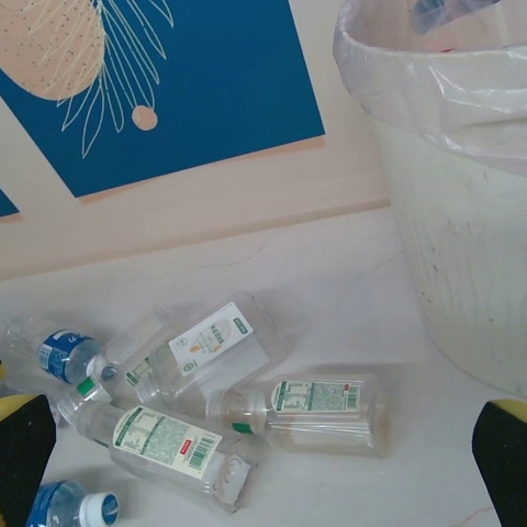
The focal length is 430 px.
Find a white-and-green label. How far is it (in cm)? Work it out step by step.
Position in the image: (294, 395)
Opposite edges: (272, 396), (359, 396)
Span in pixels = 359 - 272 = 87 px
Real span ≈ 7.5 cm
Distance = focal length · real span / span in pixels = 430 · 7.5 / 87 = 37.1 cm
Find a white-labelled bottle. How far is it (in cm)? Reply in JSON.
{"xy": [172, 449], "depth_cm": 36.7}
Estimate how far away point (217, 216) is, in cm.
67.7
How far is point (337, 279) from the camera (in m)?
0.537
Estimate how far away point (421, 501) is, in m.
0.330
